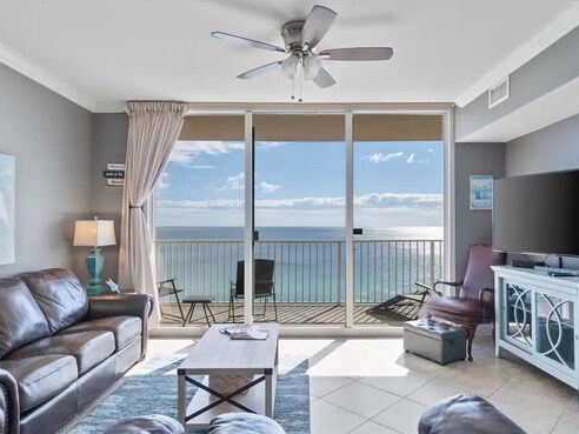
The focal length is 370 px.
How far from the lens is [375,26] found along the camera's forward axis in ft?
8.18

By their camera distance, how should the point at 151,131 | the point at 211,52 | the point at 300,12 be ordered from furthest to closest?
the point at 151,131, the point at 211,52, the point at 300,12

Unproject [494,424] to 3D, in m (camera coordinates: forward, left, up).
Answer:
(1.03, -0.58, -0.58)

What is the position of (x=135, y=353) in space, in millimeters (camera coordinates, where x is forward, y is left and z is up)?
(3350, 1342, -1198)

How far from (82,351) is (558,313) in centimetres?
341

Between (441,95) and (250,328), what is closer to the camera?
(250,328)

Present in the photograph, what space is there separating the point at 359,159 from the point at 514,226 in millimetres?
1742

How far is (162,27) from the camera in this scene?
256cm

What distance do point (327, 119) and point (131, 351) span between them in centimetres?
311

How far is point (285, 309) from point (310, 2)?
3.67 meters

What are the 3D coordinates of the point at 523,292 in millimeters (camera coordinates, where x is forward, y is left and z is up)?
(3159, -2021, -650)

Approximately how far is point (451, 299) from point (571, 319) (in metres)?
1.18

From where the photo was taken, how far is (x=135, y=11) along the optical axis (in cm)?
237

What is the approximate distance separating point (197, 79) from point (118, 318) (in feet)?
7.33

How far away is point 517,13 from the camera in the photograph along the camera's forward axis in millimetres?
2272

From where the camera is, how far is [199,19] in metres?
2.44

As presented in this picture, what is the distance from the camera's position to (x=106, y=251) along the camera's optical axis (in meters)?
4.30

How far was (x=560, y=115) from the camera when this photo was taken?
3.13 m

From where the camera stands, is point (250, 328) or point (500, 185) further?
point (500, 185)

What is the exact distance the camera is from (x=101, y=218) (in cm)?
433

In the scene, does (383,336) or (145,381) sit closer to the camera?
(145,381)

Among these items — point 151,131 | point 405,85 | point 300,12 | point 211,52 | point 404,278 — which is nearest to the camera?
point 300,12

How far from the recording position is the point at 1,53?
9.67 ft
